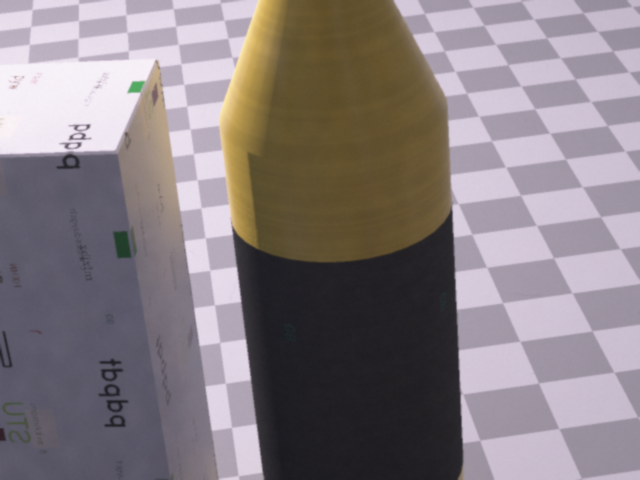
how far apart the spot at column 97, row 203 and the spot at column 77, row 126
[cm] -> 2.6
What is the direct line distance between the spot at column 205, row 477 and the spot at column 439, row 463? [cm] -> 8.6
Out of the spot at column 621, row 473 and the spot at column 77, row 368, which one is the farther away? -> spot at column 621, row 473
please estimate depth for the spot at column 205, row 477
[cm] -> 57.1
Does the spot at column 77, row 126 or the spot at column 439, row 463 sit farther from the camera? -> spot at column 439, row 463
